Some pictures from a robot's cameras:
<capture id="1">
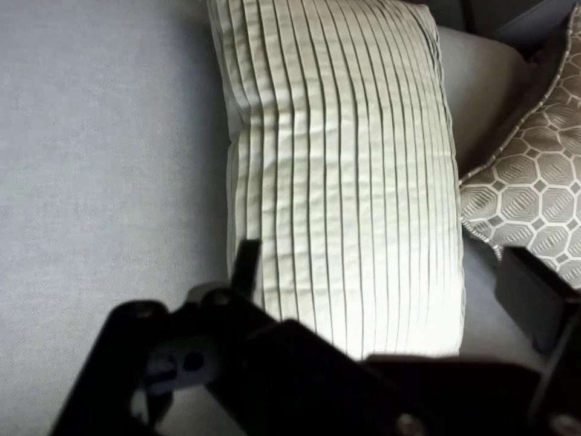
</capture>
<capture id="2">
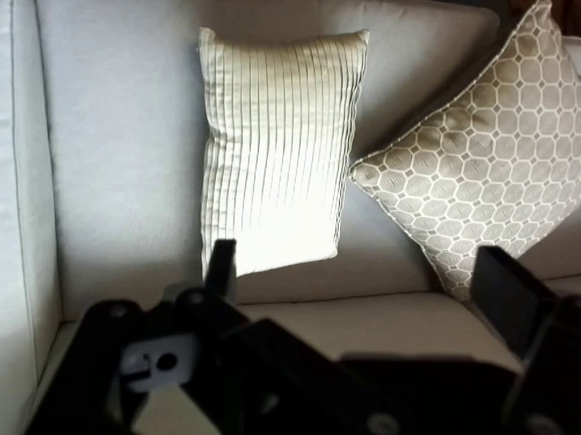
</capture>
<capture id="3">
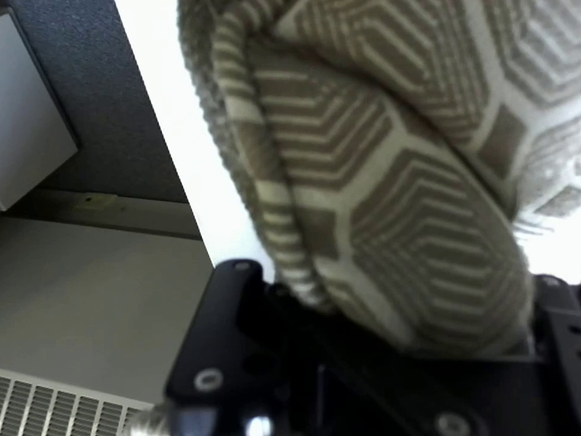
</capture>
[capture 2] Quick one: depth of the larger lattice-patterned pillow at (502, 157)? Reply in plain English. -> The camera sees the larger lattice-patterned pillow at (502, 157) at a depth of 82.7 centimetres.
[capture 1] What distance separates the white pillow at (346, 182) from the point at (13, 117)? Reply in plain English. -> In the real scene, the white pillow at (346, 182) and the point at (13, 117) are separated by 29.3 centimetres, point to point.
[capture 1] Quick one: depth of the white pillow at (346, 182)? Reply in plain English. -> In camera coordinates, the white pillow at (346, 182) has a depth of 38.3 centimetres.
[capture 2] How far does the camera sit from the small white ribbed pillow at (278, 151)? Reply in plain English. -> From where the picture was taken, the small white ribbed pillow at (278, 151) is about 69.0 centimetres away.
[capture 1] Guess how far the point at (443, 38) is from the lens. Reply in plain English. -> The point at (443, 38) appears at a camera distance of 70.3 centimetres.
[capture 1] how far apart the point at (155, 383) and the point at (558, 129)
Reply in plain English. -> The distance separating the point at (155, 383) and the point at (558, 129) is roughly 60.8 centimetres.
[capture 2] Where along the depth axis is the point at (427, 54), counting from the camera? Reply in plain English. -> The depth at the point at (427, 54) is 89.9 centimetres.
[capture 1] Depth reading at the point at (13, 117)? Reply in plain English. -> The depth at the point at (13, 117) is 38.2 centimetres.
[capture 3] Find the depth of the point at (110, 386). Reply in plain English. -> The distance between the camera and the point at (110, 386) comes out to 90.4 centimetres.
